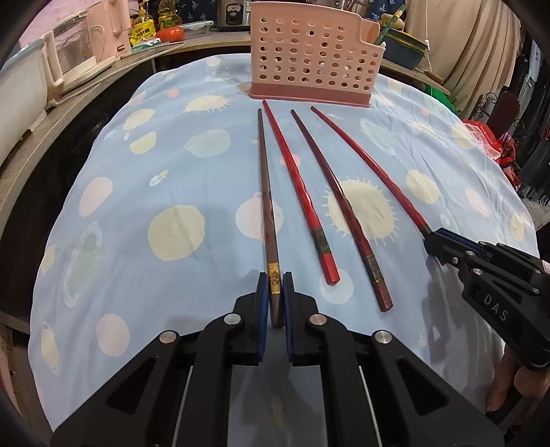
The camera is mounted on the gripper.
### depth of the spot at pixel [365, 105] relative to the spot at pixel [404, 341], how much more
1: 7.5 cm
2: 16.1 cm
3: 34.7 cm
2

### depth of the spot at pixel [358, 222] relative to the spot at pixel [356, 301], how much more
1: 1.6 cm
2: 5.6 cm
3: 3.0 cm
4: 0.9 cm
3

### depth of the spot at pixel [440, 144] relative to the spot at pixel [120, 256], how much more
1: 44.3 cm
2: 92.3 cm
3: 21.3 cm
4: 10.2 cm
4

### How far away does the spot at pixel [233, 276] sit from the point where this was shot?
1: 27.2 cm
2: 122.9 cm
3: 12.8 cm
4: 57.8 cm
3

